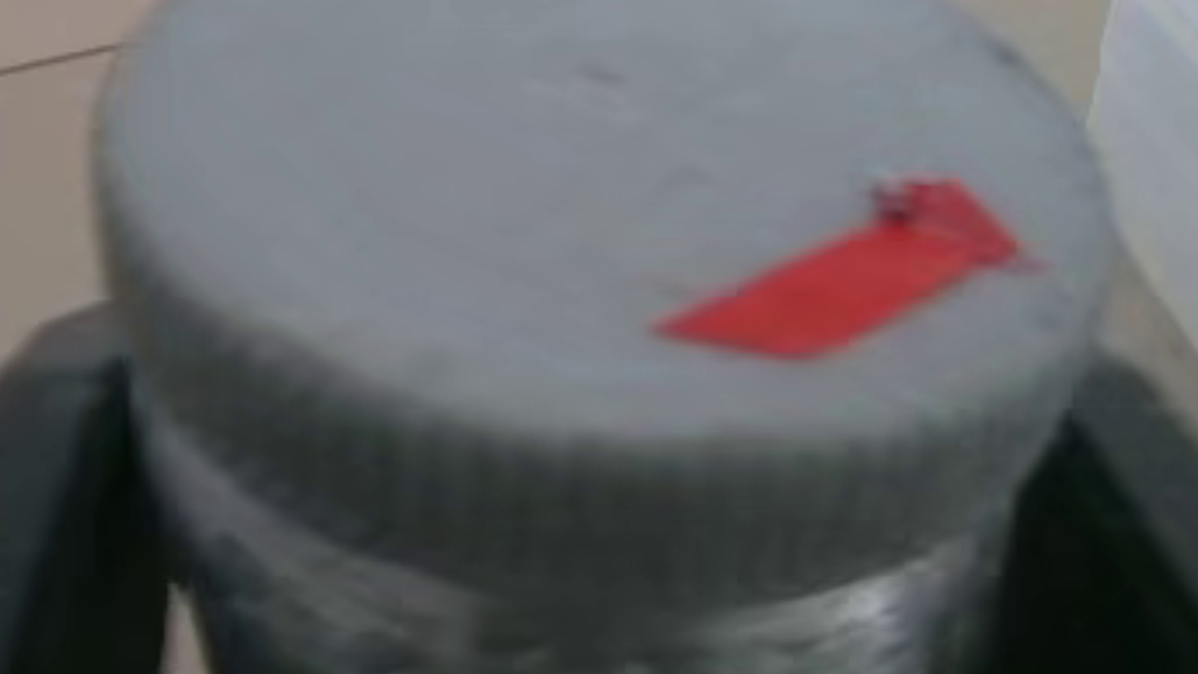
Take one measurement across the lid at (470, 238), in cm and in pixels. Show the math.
True size ≈ 4.4 cm
Edge pixels: (103, 223), (1108, 266)
Size in pixels = √((1108 - 103)² + (266 - 223)²) = 1006 px
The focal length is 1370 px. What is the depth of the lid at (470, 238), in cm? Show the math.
Depth = focal length × true size / size in pixels = 1370 × 4.4 / 1006 = 6.0 cm
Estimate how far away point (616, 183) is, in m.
0.06
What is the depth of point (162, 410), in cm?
6.3
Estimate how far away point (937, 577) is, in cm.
6.4
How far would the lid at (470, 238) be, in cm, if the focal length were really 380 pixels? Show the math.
Depth = focal length × true size / size in pixels = 380 × 4.4 / 1006 = 1.7 cm
